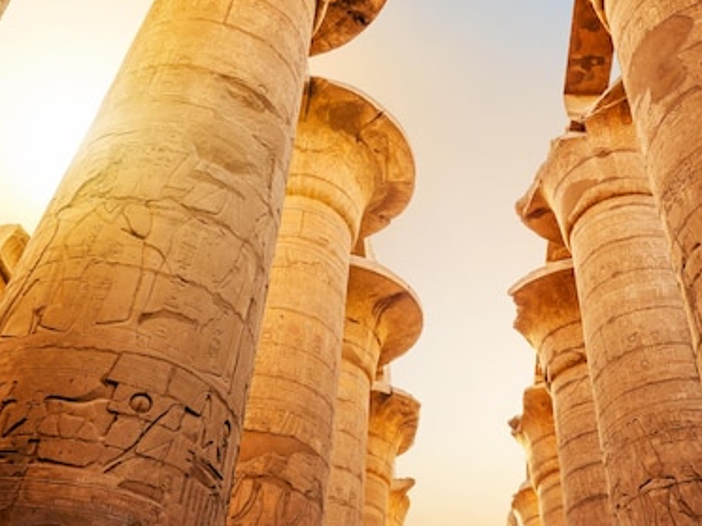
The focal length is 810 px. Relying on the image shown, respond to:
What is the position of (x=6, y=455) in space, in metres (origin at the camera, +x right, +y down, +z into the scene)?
(-1.30, 0.73, 3.31)

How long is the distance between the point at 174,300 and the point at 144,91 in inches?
61.5

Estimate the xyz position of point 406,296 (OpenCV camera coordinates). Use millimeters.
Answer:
(768, 458, 11130)

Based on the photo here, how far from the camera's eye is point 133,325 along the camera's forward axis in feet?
12.3

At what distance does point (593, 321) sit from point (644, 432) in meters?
1.44

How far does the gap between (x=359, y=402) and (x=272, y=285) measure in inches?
121

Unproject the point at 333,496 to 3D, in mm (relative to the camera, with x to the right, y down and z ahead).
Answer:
(-182, 2617, 9386)

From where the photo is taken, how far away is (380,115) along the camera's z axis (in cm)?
985

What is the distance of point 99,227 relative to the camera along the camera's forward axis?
4.15 m

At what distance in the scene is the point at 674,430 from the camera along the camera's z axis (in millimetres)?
6748

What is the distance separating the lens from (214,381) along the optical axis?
12.7 ft

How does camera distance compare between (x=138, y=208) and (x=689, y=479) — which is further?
(x=689, y=479)

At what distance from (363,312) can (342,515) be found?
2793 mm

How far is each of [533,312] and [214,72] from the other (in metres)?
7.42

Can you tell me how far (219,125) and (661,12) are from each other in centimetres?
292

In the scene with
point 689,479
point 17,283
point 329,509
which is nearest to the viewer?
point 17,283

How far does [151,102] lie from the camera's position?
188 inches

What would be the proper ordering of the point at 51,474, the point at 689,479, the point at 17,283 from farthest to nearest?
the point at 689,479, the point at 17,283, the point at 51,474

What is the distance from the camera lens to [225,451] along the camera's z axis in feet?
12.7

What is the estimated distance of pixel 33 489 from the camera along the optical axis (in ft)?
10.5

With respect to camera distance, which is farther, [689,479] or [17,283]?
[689,479]

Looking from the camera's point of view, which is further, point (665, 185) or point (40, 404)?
point (665, 185)

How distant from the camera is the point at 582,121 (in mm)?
9592
